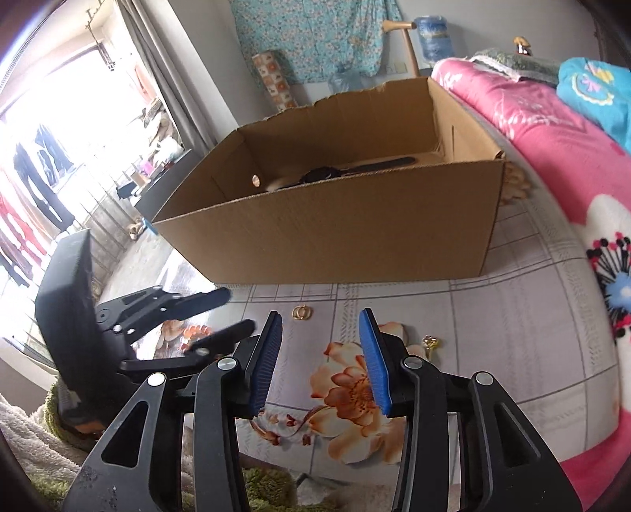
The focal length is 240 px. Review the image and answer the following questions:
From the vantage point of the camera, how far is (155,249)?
5.158 ft

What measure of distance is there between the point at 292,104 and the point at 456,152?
2.041 metres

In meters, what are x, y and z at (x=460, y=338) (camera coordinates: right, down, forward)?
(0.110, 0.062, 0.163)

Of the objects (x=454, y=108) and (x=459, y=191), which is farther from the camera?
(x=454, y=108)

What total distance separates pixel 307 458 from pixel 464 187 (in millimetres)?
219

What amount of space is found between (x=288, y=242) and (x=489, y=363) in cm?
18.5

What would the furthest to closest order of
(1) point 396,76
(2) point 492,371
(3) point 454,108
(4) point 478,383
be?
(1) point 396,76 → (3) point 454,108 → (2) point 492,371 → (4) point 478,383

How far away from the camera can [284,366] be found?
20.3 cm

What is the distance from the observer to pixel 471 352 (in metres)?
0.153

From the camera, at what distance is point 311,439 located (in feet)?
0.501

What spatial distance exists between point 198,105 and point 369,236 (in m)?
2.049

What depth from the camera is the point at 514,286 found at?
16.1 centimetres

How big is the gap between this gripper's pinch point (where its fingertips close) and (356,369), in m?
0.076

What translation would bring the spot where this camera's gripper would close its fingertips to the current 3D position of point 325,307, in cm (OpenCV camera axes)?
(0.2, 0.8, 10.0)

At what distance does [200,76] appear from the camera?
1259 millimetres

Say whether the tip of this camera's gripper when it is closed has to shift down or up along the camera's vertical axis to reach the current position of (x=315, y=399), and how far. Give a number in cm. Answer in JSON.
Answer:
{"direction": "down", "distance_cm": 7.6}

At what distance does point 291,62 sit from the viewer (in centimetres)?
158.0

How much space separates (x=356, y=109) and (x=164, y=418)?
1.176ft

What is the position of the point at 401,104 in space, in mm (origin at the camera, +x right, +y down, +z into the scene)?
(105, -207, 263)

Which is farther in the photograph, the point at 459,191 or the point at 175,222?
the point at 175,222

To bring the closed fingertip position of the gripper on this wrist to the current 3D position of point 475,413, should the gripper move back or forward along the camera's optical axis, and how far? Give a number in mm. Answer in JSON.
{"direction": "back", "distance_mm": 77}

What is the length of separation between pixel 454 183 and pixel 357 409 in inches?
6.53

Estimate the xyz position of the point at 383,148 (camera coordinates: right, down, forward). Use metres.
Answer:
(0.091, -0.164, 0.324)

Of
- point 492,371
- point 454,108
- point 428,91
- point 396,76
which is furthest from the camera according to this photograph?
point 396,76

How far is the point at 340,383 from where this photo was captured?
174 mm

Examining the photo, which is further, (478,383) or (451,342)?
(451,342)

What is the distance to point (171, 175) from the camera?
4.458ft
